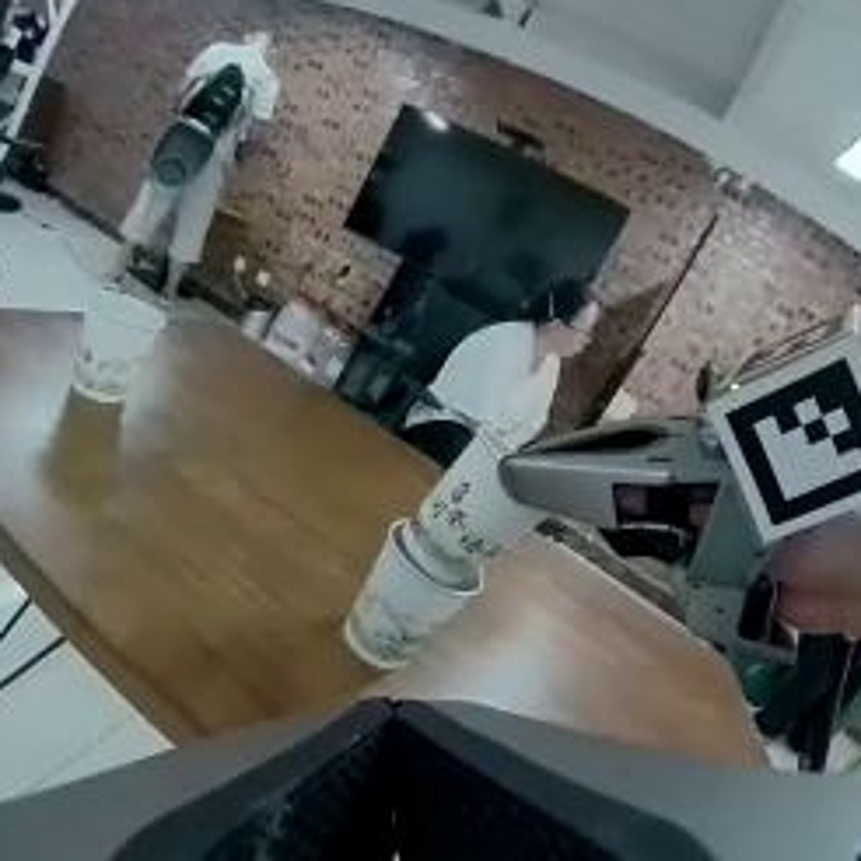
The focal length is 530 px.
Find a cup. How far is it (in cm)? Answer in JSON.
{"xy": [400, 607], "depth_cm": 33.1}
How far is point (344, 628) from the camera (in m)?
0.369
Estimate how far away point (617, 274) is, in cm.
290.3
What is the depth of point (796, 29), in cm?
156.9
